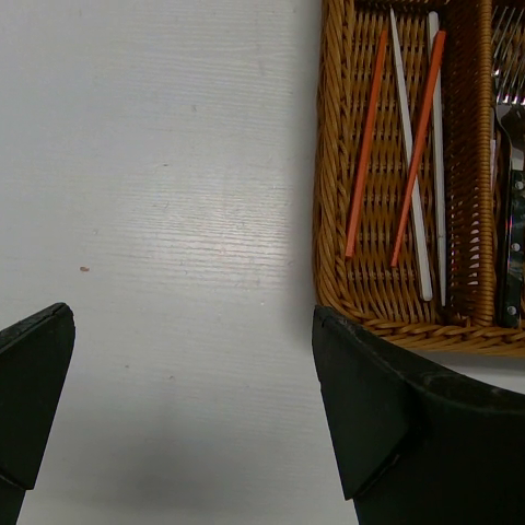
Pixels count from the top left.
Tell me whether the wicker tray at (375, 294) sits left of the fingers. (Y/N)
N

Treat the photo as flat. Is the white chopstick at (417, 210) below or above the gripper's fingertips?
above

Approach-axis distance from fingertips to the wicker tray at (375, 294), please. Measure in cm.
10.0 centimeters

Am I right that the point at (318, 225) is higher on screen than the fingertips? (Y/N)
Y

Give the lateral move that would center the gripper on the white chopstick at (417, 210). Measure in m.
right: 0.158 meters

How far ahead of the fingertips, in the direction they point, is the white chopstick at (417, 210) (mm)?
149 millimeters

